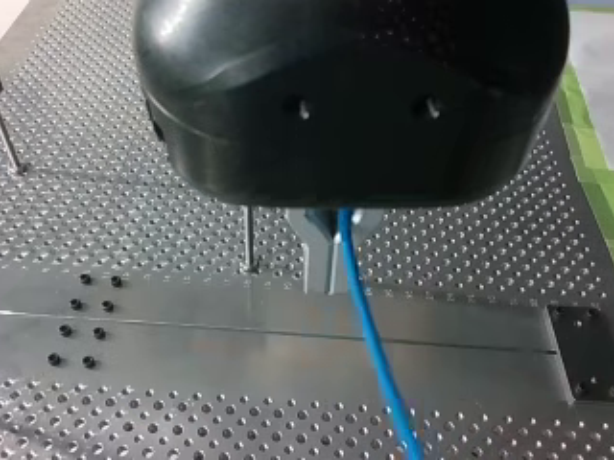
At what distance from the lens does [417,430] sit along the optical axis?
482 millimetres

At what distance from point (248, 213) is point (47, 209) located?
24.4 centimetres

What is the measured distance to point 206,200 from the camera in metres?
0.651

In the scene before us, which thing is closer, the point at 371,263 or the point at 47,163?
the point at 371,263

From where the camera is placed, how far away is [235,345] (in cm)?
52.6

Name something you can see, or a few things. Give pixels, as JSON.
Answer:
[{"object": "cable", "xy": [369, 336]}]

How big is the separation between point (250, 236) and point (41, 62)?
0.481m

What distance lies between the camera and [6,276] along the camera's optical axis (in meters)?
0.561

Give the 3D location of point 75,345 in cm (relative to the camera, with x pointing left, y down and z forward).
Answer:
(20.7, 10.4, 51.5)

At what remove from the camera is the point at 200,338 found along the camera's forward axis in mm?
529

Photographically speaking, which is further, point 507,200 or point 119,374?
point 507,200

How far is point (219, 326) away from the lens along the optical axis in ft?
1.768

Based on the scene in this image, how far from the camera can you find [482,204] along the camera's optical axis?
67.2 cm

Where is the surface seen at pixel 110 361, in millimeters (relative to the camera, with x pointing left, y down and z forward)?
(174, 116, 507)

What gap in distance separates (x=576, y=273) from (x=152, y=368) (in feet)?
1.409

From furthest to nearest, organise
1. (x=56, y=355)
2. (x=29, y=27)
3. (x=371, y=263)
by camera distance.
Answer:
1. (x=29, y=27)
2. (x=371, y=263)
3. (x=56, y=355)

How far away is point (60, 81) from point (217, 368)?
50.0 cm

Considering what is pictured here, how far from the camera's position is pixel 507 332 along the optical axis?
1.815 ft
